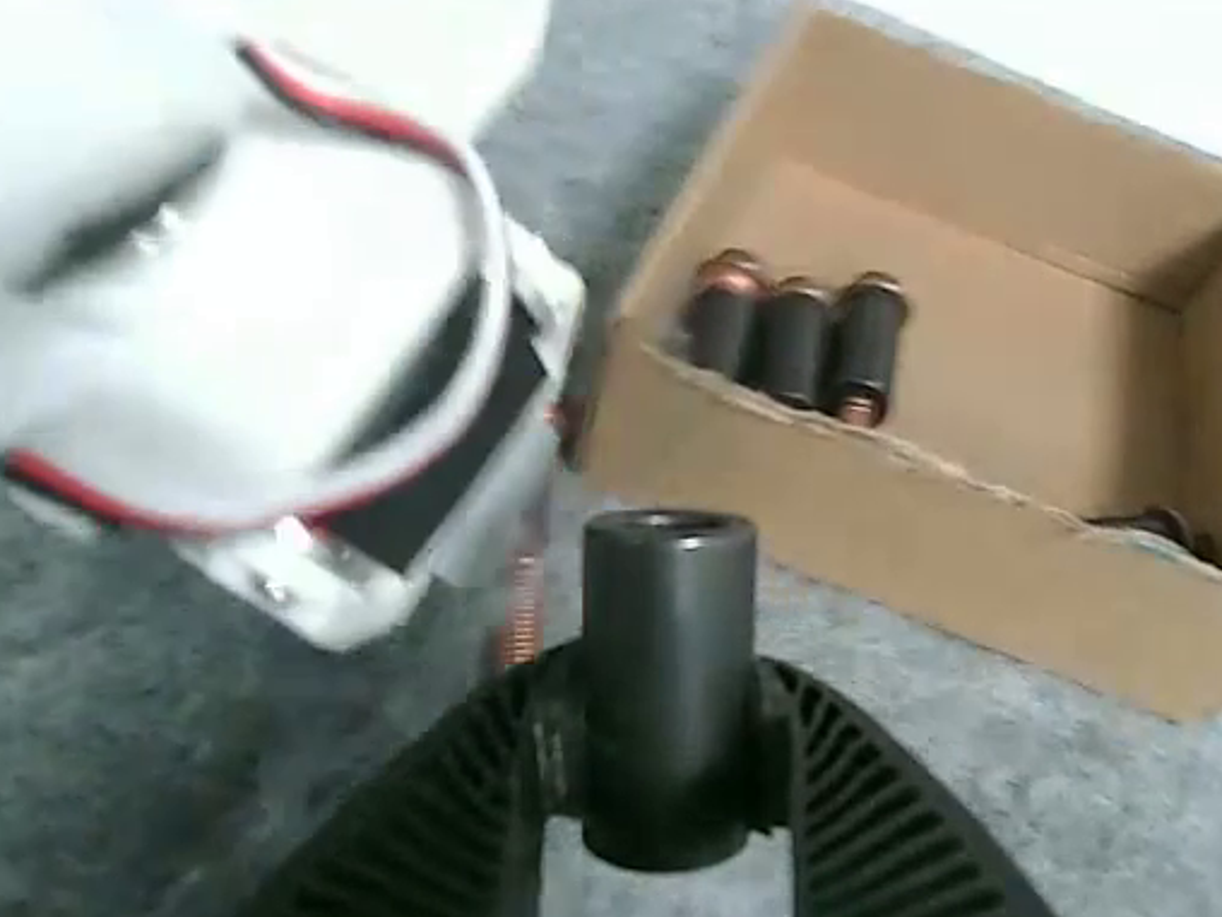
[INFO] the upright black sleeve at (667,665) → the box at (939,540) length: 12.5cm
[INFO] the upright black sleeve at (667,665) grasp width: 1.9cm
[INFO] the box at (939,540) z distance from camera: 22.2cm
[INFO] object length the upright black sleeve at (667,665): 3.7cm
